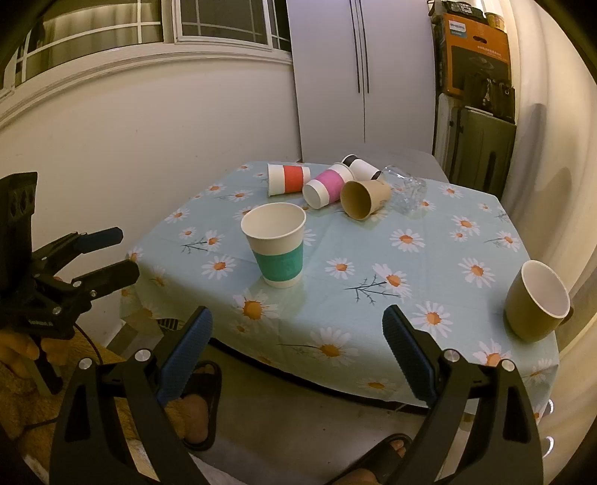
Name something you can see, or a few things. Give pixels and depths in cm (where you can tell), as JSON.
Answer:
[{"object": "green-banded paper cup", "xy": [278, 249], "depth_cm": 24.4}, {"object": "brown mug", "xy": [537, 301]}, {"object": "clear glass", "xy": [407, 188]}]

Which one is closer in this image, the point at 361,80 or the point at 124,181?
the point at 124,181

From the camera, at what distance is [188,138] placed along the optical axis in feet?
2.596

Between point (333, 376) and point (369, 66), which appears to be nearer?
point (333, 376)

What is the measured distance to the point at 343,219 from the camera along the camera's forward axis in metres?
0.407

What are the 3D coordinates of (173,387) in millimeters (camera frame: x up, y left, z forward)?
(-53, 46, 66)

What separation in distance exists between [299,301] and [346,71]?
1598 mm

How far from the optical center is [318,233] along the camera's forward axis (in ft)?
1.247

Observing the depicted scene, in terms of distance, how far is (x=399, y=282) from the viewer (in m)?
0.279

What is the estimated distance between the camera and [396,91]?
3.758ft

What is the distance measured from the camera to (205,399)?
0.478 meters

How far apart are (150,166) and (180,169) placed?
15.2cm

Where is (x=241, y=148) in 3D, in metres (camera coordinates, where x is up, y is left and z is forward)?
(0.531, 0.288, 1.117)

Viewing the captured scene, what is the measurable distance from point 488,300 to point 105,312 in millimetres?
995

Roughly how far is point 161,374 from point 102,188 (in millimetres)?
751

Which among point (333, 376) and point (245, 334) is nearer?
point (333, 376)

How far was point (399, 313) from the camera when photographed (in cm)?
9.9

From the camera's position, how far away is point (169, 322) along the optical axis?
447 millimetres
